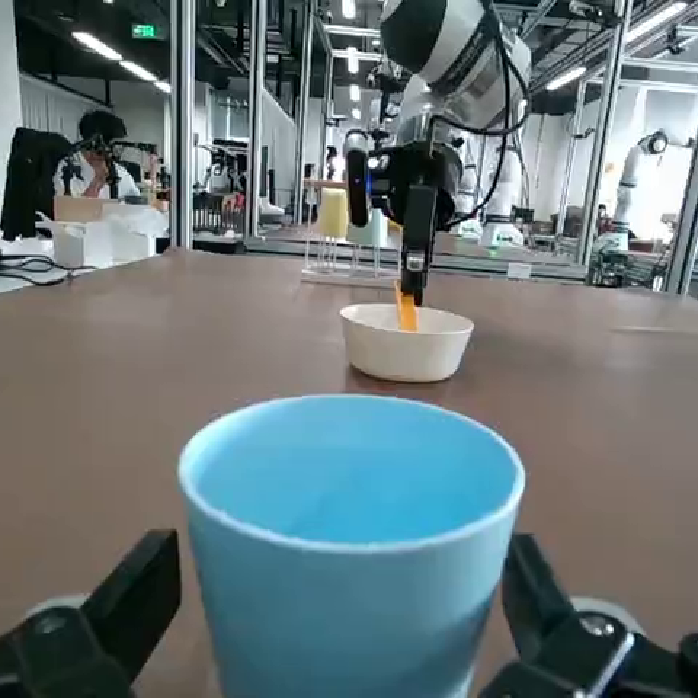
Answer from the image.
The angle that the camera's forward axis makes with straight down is 76°.
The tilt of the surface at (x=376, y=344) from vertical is 11°.
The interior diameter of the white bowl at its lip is 10.0 cm.
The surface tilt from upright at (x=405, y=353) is 9°.
